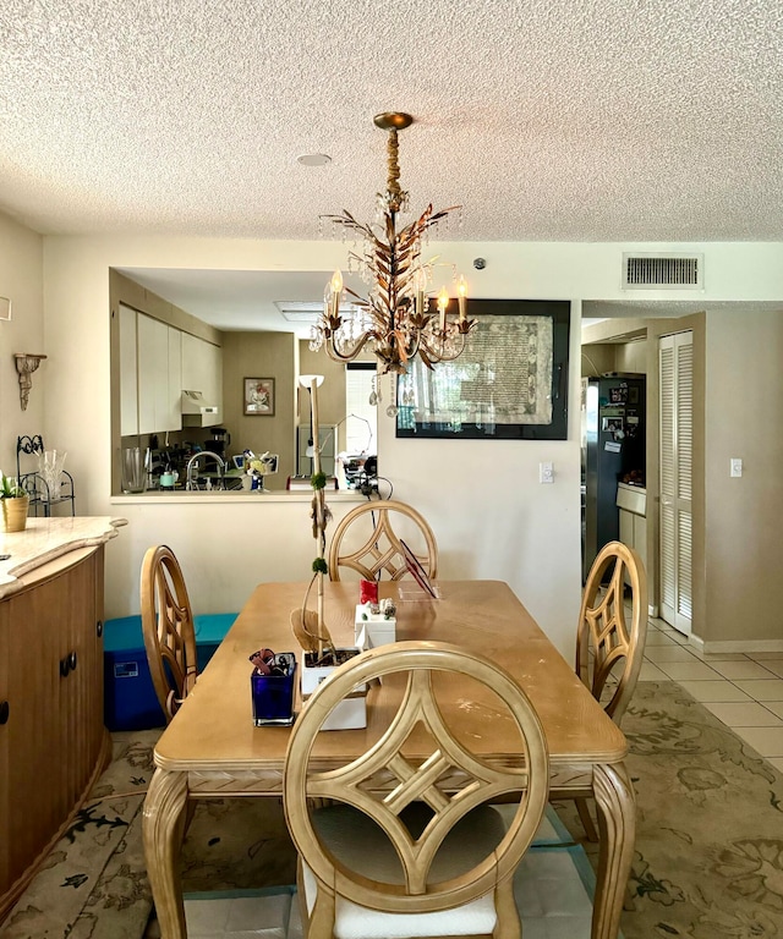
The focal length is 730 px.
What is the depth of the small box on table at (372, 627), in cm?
199.9
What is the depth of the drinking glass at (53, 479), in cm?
324.0
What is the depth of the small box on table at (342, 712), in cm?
154.2
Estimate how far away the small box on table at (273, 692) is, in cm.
155.9
